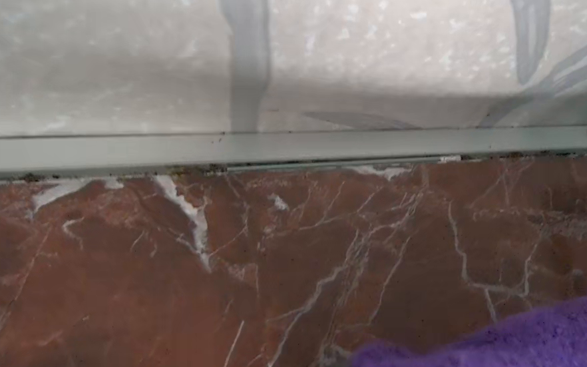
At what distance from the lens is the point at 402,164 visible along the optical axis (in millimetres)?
327

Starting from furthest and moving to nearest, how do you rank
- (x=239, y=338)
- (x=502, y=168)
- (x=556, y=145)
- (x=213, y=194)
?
(x=556, y=145)
(x=502, y=168)
(x=213, y=194)
(x=239, y=338)

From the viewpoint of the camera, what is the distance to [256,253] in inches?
11.53

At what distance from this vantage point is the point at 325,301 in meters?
0.287

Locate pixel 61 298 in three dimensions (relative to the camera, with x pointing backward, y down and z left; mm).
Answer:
(-274, 56, 123)

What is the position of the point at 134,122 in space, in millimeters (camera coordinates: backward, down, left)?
(-320, -40, 104)

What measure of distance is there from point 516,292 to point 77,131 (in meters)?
0.315

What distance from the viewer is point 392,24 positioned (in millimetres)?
252

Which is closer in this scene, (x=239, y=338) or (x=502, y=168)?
(x=239, y=338)

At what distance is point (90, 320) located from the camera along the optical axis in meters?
0.271

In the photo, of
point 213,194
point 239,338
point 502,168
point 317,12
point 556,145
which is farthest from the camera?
point 556,145

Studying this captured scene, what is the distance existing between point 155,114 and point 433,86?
194 mm

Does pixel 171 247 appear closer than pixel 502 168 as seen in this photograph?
Yes

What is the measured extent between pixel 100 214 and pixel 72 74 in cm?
7.8

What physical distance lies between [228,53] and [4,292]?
0.554 feet

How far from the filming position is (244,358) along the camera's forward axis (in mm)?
272

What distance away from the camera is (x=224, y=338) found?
0.275m

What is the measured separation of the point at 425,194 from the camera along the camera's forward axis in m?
0.320

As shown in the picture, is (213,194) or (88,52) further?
(213,194)

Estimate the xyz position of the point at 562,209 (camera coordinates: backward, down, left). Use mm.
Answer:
(-327, 19, -210)

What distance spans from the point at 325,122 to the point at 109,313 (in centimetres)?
17.8

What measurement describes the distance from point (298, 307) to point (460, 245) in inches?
4.72

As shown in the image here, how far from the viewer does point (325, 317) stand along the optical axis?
0.284 meters
